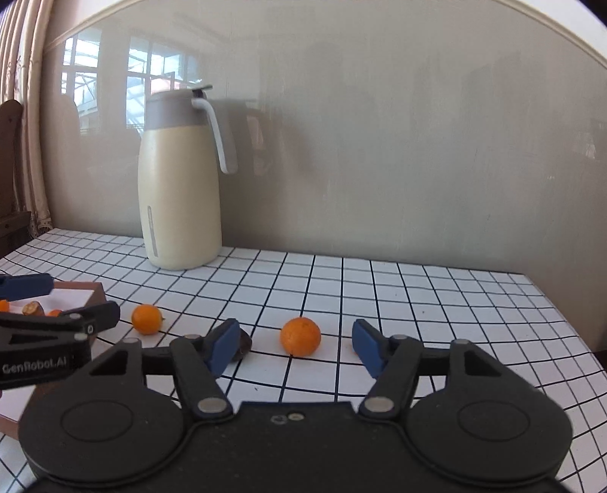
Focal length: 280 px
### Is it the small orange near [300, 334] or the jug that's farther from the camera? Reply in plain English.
My answer is the jug.

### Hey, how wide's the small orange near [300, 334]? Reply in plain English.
About 1.5 inches.

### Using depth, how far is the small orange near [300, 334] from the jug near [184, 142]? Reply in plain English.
Straight line: 11.6 inches.

